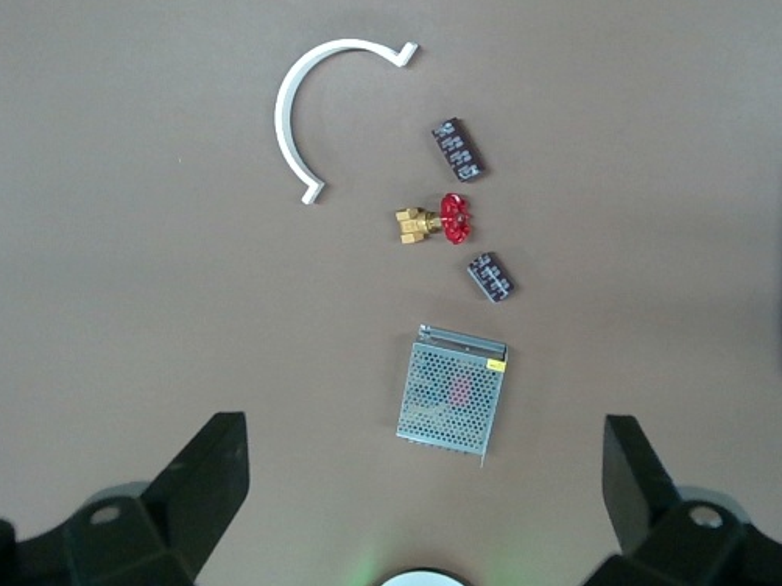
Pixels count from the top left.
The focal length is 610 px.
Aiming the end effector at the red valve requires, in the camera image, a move up.
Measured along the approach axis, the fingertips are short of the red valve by 0.441 metres.
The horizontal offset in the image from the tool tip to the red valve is 0.002 metres right.
